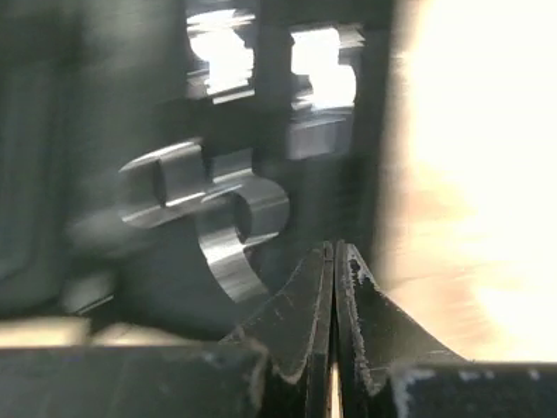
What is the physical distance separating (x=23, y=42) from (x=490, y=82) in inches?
6.68

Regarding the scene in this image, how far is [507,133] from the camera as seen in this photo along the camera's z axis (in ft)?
0.619

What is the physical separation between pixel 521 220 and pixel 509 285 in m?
0.024

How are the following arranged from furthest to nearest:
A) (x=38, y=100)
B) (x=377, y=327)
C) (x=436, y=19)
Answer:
1. (x=38, y=100)
2. (x=436, y=19)
3. (x=377, y=327)

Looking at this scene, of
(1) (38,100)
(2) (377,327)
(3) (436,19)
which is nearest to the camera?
(2) (377,327)

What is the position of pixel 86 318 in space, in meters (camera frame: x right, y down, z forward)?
(-0.076, 0.044, 0.233)

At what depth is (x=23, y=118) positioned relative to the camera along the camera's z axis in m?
0.214

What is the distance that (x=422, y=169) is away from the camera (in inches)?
7.75

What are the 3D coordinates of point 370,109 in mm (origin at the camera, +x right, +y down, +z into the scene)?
(33, -35, 193)

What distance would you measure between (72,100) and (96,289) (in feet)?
0.241

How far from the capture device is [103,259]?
0.224 metres

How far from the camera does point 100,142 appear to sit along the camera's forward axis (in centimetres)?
21.4

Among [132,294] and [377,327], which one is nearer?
[377,327]

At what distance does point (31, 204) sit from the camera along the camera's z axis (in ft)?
0.720

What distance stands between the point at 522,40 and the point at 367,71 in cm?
5.5

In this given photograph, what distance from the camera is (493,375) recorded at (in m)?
0.032

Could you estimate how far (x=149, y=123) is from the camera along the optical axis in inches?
8.23

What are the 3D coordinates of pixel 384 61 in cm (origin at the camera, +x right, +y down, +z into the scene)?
(3.8, -5.2, 19.2)

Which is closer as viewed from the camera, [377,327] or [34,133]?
[377,327]

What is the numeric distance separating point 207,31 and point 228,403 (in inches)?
7.22

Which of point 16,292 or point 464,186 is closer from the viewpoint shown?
point 464,186

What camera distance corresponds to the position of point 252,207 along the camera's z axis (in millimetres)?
203
